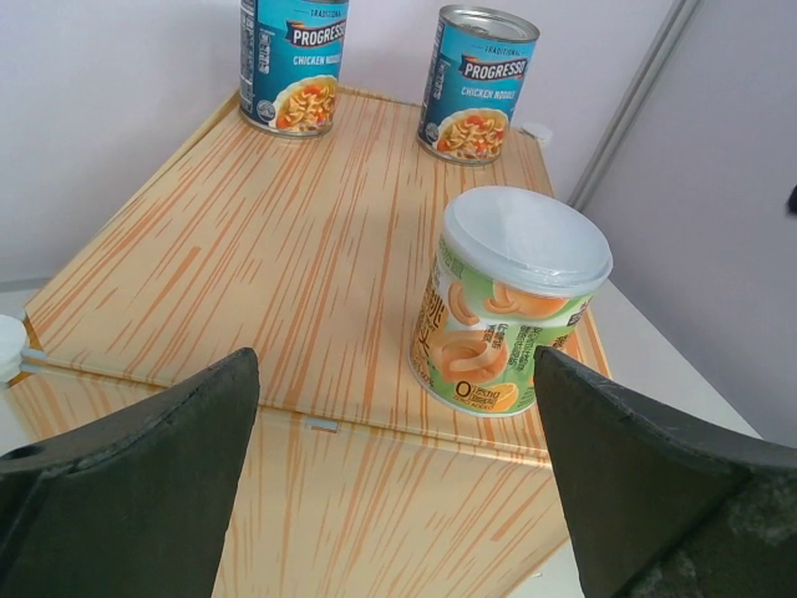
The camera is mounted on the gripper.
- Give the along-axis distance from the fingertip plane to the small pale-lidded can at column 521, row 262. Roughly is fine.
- ~5 centimetres
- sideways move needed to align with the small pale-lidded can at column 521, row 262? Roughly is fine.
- 5 centimetres to the right
